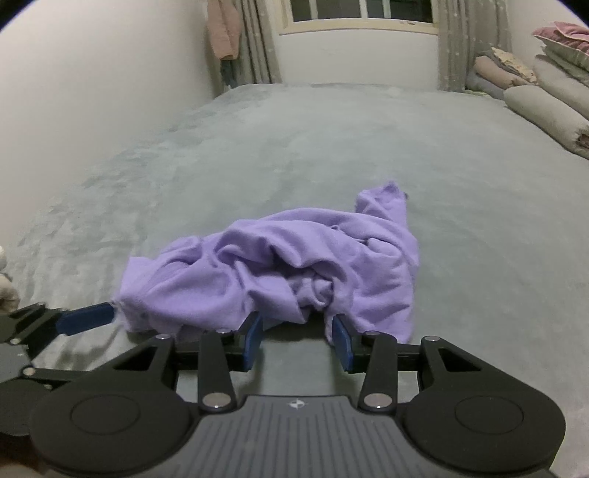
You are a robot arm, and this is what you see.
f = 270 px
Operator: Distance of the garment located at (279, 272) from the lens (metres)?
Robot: About 0.152 m
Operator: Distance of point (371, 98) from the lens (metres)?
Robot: About 0.826 m
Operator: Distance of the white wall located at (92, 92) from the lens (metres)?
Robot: About 0.922 m
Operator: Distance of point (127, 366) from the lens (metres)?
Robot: About 0.068 m
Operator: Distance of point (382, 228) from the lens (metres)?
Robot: About 0.171 m
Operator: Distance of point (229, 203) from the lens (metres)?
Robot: About 0.343 m
